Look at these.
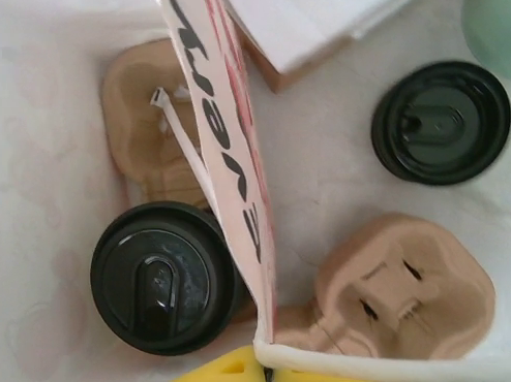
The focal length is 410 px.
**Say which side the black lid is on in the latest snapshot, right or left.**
Right

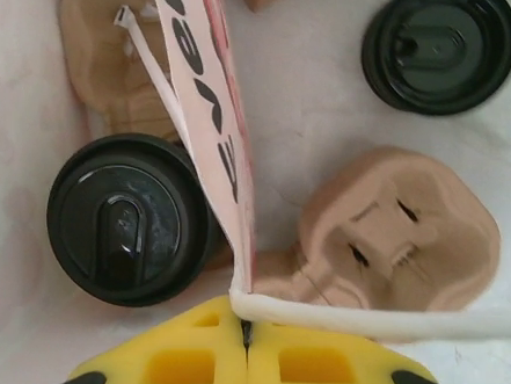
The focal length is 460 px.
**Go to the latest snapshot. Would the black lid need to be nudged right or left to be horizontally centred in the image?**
Left

